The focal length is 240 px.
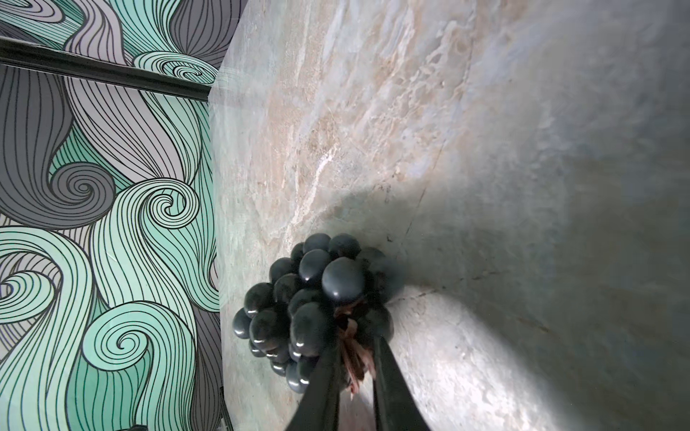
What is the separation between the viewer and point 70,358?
1.635 feet

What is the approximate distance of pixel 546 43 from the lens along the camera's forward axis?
7.3 cm

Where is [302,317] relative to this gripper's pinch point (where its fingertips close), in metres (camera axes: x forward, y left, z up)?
(0.006, 0.021, 0.010)

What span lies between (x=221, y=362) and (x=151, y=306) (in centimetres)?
23.2

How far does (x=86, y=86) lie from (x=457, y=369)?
769 millimetres

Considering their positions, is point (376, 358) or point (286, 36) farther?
point (286, 36)

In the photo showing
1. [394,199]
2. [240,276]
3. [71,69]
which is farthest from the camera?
[71,69]

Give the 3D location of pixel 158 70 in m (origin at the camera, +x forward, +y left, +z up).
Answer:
(0.530, 0.430, 0.291)

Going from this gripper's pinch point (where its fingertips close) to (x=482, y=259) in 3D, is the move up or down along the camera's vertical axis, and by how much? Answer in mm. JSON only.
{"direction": "up", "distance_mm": 34}

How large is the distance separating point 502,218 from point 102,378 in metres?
0.820

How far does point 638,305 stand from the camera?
61mm

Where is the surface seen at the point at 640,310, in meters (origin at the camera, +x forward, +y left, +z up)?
(0.061, -0.072, -0.023)

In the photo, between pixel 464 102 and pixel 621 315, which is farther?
pixel 464 102

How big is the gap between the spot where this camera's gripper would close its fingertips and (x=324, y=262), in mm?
37

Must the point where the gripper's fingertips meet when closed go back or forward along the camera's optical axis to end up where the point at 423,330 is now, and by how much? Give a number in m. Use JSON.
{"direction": "forward", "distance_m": 0.019}

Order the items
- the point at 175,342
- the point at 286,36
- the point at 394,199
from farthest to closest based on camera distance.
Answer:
1. the point at 175,342
2. the point at 286,36
3. the point at 394,199

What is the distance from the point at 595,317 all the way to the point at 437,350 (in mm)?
60

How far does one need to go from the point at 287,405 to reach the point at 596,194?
314 millimetres

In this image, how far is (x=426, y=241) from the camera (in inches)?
4.33

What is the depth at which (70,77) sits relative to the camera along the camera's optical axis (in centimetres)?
47.9

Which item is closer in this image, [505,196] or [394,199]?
[505,196]

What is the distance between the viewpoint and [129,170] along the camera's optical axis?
53.8 cm

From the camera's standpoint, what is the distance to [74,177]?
1.604ft

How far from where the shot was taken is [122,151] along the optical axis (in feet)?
1.735

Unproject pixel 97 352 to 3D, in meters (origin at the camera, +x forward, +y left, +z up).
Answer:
(0.522, 0.555, -0.282)

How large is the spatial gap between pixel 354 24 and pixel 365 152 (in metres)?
0.071

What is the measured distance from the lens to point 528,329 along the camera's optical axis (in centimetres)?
8.0
